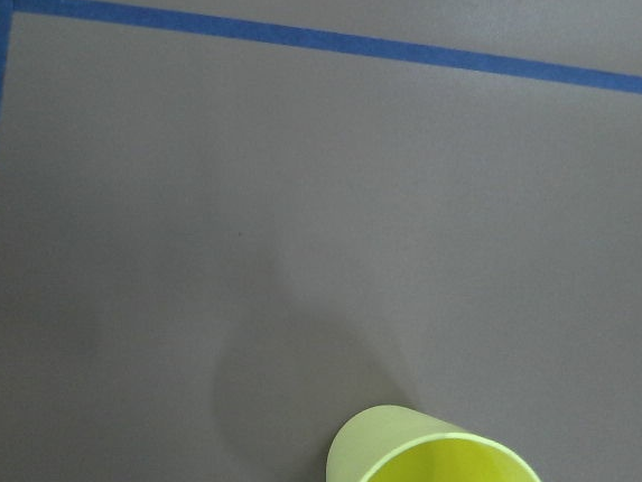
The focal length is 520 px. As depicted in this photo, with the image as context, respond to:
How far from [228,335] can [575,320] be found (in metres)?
0.165

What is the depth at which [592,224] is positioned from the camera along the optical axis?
0.832 ft

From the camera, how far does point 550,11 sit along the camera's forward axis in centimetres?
25.7

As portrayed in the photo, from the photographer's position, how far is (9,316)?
221mm

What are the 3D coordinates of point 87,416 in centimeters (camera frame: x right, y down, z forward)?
(-9.9, 7.4, 22.2)

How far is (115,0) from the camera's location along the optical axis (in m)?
0.235

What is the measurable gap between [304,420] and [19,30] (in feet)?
0.693

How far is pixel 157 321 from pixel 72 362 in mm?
39

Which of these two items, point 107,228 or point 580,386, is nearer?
point 107,228

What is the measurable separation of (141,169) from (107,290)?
0.179 feet

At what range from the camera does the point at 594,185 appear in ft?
0.835

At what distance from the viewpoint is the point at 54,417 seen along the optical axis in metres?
0.220

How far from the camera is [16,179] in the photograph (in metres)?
0.225

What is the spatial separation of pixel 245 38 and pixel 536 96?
0.142 m

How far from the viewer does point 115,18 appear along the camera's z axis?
0.233 m

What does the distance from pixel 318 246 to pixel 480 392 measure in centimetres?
10.2

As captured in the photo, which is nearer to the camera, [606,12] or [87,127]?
[87,127]

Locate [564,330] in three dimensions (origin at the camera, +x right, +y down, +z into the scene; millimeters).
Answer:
(117, 43, 249)

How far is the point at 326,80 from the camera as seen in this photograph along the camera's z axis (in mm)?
241

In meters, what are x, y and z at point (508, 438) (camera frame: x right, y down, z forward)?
(0.088, 0.093, 0.244)

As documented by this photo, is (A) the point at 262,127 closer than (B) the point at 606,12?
Yes
